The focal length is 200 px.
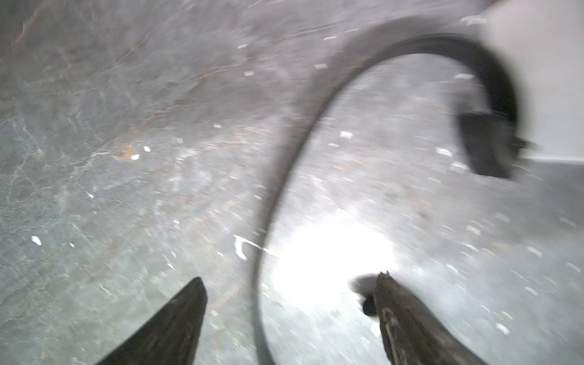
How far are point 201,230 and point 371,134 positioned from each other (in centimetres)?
19.4

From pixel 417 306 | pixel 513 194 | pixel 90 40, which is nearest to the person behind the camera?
pixel 417 306

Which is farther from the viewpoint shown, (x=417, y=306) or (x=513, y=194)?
(x=513, y=194)

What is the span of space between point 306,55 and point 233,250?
0.194m

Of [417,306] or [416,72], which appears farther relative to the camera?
[416,72]

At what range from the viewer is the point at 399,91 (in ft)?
0.663

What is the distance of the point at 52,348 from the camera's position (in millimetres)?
215

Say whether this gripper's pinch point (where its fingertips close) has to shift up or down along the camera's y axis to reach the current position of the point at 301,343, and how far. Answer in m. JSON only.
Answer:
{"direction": "down", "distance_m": 0.125}

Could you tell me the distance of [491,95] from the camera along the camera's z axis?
208 millimetres

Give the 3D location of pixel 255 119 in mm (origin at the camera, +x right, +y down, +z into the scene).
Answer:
(-35, -51, 197)

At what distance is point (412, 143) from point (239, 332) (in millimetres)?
265

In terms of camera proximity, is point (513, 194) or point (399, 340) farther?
point (513, 194)

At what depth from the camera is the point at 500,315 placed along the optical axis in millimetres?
241

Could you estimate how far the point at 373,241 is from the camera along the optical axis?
22.0cm

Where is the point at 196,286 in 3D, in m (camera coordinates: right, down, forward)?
(-0.040, 0.044, 0.087)

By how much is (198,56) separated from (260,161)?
0.346 feet

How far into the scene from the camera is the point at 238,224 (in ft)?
0.684

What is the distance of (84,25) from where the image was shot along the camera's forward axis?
0.179 meters

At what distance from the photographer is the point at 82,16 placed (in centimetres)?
17.8

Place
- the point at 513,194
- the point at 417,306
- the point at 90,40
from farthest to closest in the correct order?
the point at 513,194 > the point at 90,40 > the point at 417,306

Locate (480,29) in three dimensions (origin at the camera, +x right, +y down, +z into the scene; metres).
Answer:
(0.185, -0.134, 0.200)

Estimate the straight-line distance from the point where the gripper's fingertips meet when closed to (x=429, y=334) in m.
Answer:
0.054

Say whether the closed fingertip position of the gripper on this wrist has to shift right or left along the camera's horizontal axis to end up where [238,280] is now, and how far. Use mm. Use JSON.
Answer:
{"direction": "left", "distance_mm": 56}

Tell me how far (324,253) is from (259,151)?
12.1cm

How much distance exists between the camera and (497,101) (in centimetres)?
20.9

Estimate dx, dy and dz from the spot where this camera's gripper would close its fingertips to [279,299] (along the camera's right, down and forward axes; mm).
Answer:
(-13, 75, 126)

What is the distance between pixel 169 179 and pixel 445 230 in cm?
29.3
